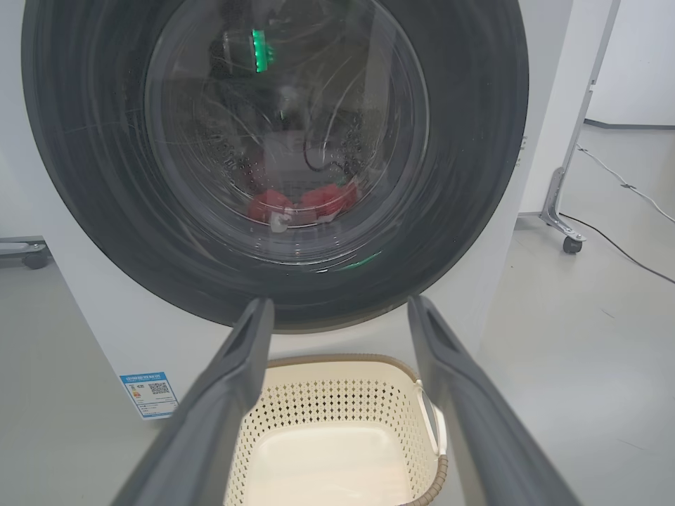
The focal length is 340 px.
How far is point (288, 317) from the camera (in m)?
0.43
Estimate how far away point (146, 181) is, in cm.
35.1
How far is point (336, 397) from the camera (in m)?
0.53
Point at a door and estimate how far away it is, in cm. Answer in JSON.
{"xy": [95, 176], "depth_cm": 31.9}
